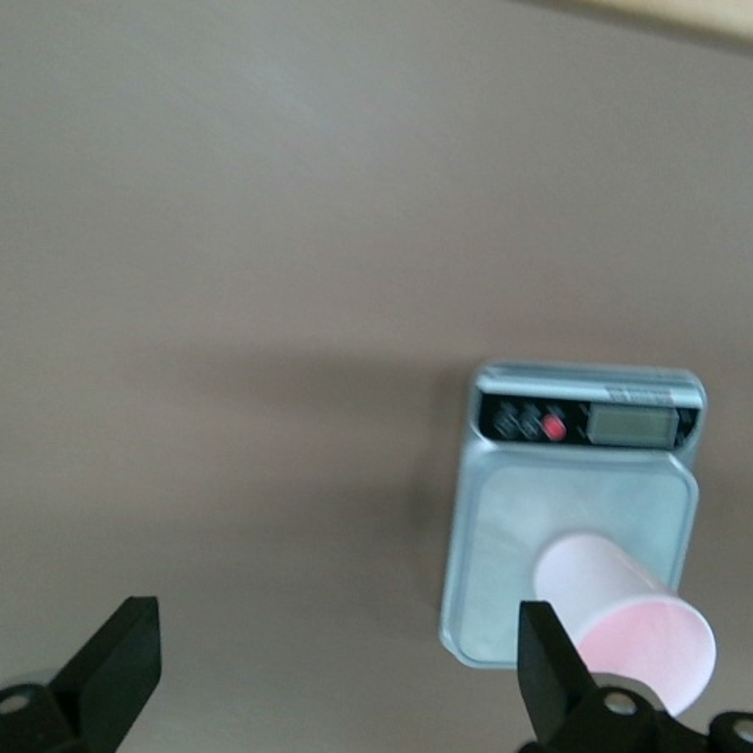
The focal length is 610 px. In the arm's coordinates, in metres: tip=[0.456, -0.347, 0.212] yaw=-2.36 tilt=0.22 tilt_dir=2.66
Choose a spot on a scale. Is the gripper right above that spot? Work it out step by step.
Scale: at (563, 502)
Spot straight below the gripper: (337, 381)
Gap right in the picture ~ 0.138 m
Gap up in the picture ~ -0.078 m
Picture right, in the arm's axes = (cos(yaw), sin(yaw)) = (cos(-2.36), sin(-2.36)) = (-0.710, -0.704)
Picture up, in the arm's axes = (-sin(yaw), cos(yaw)) = (0.704, -0.710)
Move = gap right * picture right + gap up * picture up = 0.138 * (-0.710, -0.704) + (-0.078) * (0.704, -0.710) = (-0.153, -0.042) m
Target = tip + move = (0.456, -0.347) + (-0.153, -0.042) = (0.303, -0.389) m
Distance to move = sqrt((-0.153)**2 + (-0.042)**2) = 0.159 m
Lined up (within 0.02 m)? 0.159 >= 0.02, so no
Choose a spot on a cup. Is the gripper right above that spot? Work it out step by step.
Cup: at (629, 631)
Spot straight below the gripper: (337, 381)
Gap right in the picture ~ 0.140 m
Gap up in the picture ~ -0.101 m
Picture right, in the arm's axes = (cos(yaw), sin(yaw)) = (cos(-2.36), sin(-2.36)) = (-0.710, -0.704)
Picture up, in the arm's axes = (-sin(yaw), cos(yaw)) = (0.704, -0.710)
Move = gap right * picture right + gap up * picture up = 0.140 * (-0.710, -0.704) + (-0.101) * (0.704, -0.710) = (-0.171, -0.027) m
Target = tip + move = (0.456, -0.347) + (-0.171, -0.027) = (0.285, -0.374) m
Distance to move = sqrt((-0.171)**2 + (-0.027)**2) = 0.173 m
Lined up (within 0.02 m)? 0.173 >= 0.02, so no
